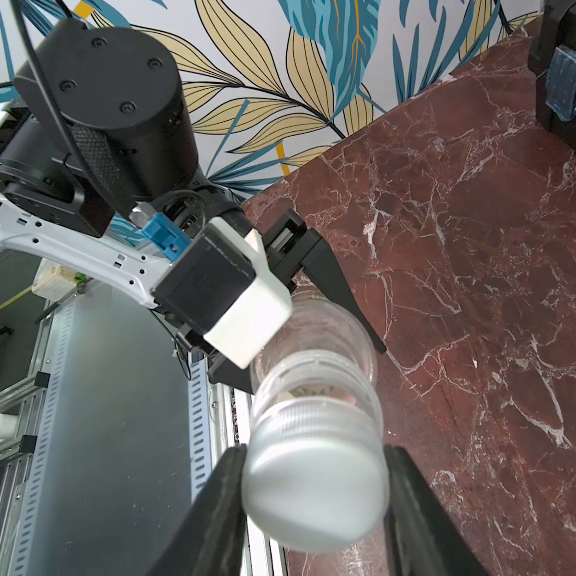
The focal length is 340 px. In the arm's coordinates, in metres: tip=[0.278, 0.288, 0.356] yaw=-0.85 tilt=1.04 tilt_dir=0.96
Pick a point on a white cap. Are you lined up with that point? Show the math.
White cap: at (313, 475)
Where the gripper would land if lowered vertically: (319, 463)
Gap right in the image ≈ 0.004 m
Gap up in the image ≈ -0.003 m
Image right, in the arm's axes = (cos(yaw), sin(yaw)) = (cos(-0.85), sin(-0.85)) = (0.660, -0.751)
Image up, in the arm's axes = (-sin(yaw), cos(yaw)) = (0.751, 0.660)
Move = gap right × image right + gap up × image up = 0.004 × (0.660, -0.751) + (-0.003) × (0.751, 0.660) = (0.000, -0.005) m
Target = tip + move = (0.278, 0.288) + (0.000, -0.005) = (0.278, 0.283) m
Length of the move = √(0.000² + (-0.005)²) = 0.005 m
Lined up (within 0.02 m)? 0.005 < 0.02, so yes
